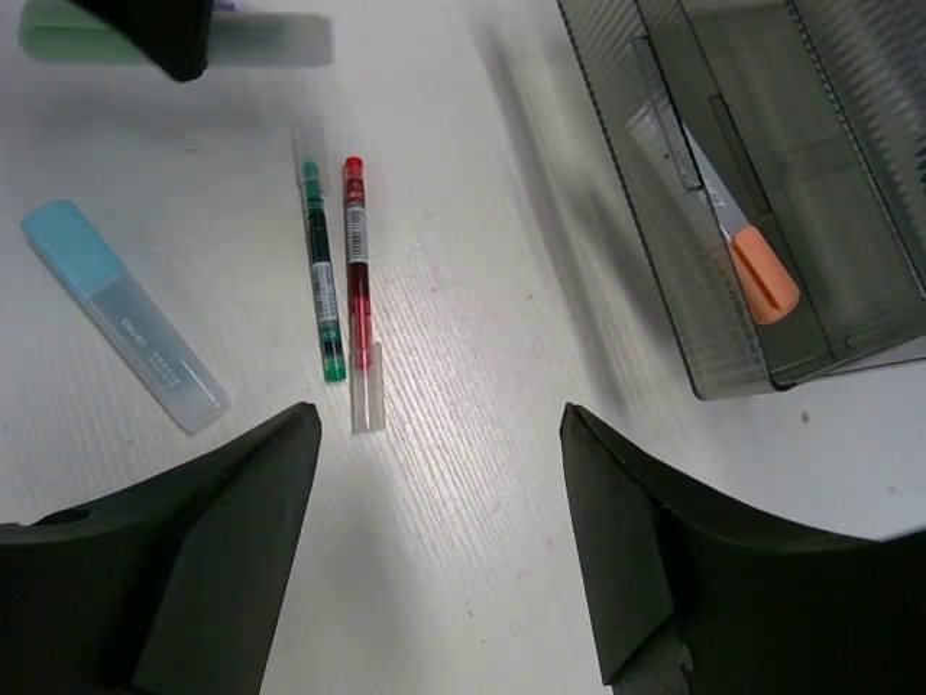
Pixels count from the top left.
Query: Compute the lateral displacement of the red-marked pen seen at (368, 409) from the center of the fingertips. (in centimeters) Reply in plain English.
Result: Compared with the fingertips, the red-marked pen seen at (368, 409) sits off to the side by 4.0 cm left.
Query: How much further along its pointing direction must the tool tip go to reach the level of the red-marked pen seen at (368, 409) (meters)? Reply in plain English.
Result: For the fingertips to be even with the red-marked pen seen at (368, 409), the arm must advance 0.071 m.
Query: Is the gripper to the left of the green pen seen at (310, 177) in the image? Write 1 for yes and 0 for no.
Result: 0
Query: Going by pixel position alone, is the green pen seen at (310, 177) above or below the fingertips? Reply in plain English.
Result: In the image, the green pen seen at (310, 177) is above the fingertips.
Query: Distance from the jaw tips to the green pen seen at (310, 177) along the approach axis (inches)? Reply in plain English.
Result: Ignoring sideways offset, the green pen seen at (310, 177) is ahead of the fingertips along the tool axis by 6.6 in.
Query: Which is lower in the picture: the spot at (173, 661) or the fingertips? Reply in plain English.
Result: The spot at (173, 661) is lower in the picture.
